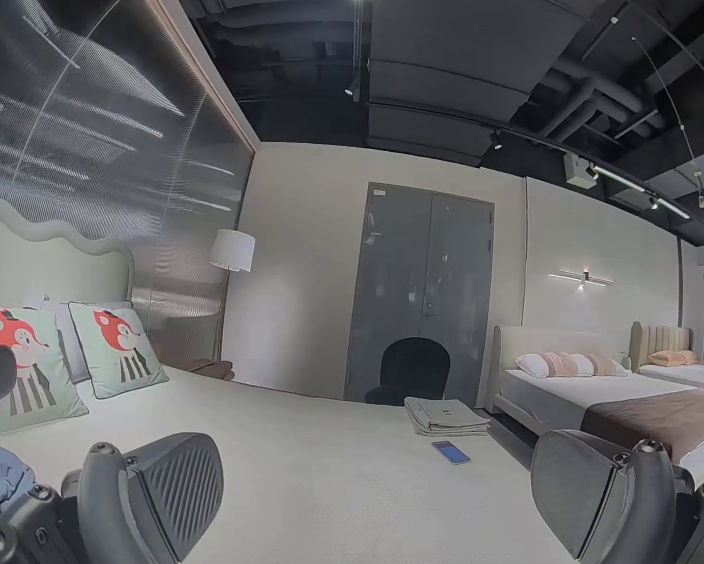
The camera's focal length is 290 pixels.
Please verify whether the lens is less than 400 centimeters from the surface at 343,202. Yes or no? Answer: yes
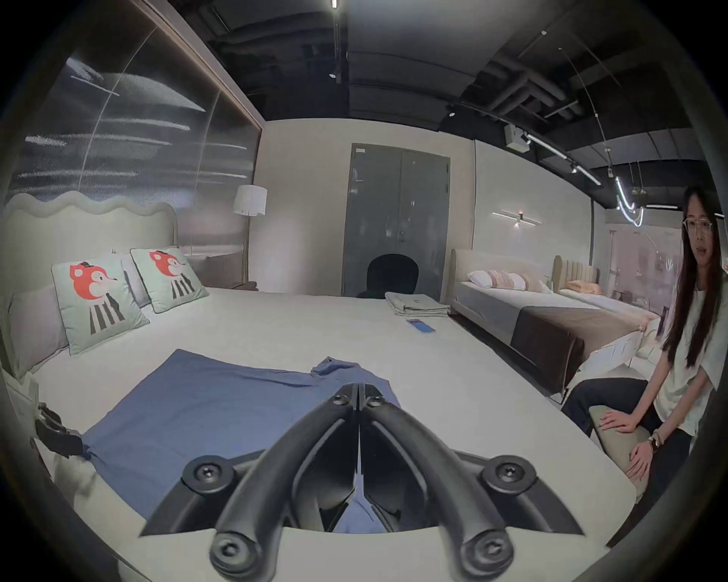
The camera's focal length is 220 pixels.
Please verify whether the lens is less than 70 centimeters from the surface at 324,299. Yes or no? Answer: no
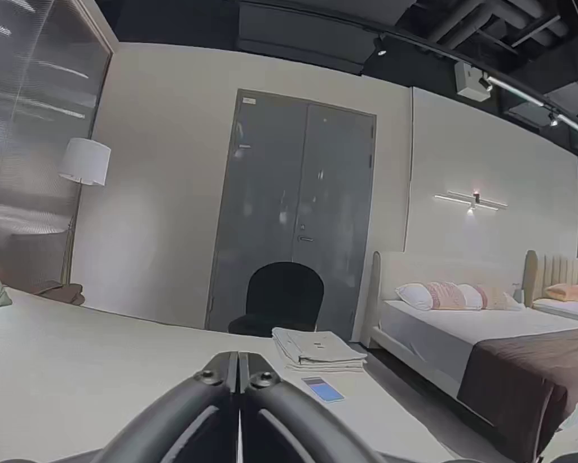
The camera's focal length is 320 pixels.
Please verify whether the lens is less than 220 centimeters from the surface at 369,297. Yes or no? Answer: no
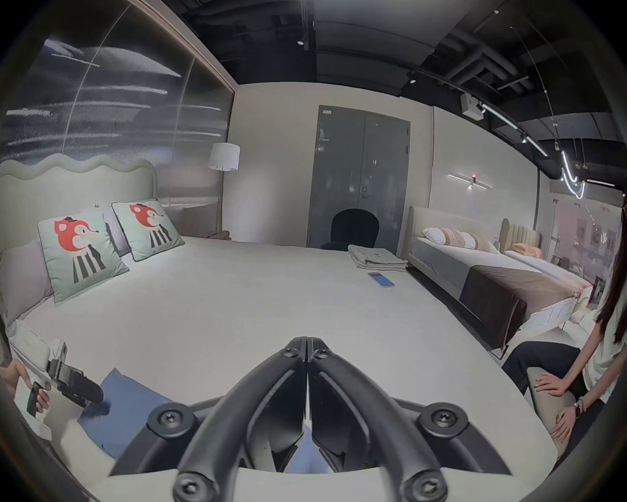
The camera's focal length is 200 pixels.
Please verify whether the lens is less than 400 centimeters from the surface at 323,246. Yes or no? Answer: yes
